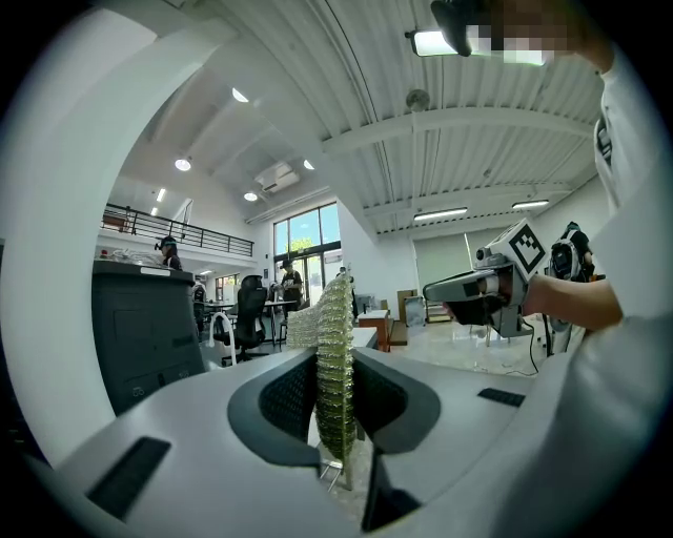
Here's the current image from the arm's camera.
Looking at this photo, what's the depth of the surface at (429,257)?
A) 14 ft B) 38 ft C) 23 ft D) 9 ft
A
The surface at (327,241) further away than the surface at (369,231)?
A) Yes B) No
A
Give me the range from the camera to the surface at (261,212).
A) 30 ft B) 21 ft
B
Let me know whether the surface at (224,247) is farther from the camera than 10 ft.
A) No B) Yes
B
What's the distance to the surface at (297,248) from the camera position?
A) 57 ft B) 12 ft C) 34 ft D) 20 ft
D
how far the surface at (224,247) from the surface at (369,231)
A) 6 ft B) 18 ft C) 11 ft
B
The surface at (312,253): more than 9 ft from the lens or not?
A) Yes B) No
A
